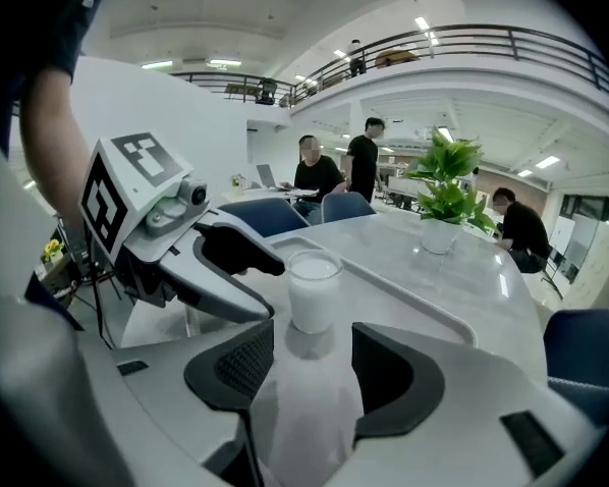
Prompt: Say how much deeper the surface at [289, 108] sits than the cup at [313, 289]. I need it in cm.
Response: 367 centimeters

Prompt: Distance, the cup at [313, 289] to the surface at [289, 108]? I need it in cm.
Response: 555 centimeters

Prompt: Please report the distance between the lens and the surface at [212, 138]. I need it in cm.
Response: 208 centimeters

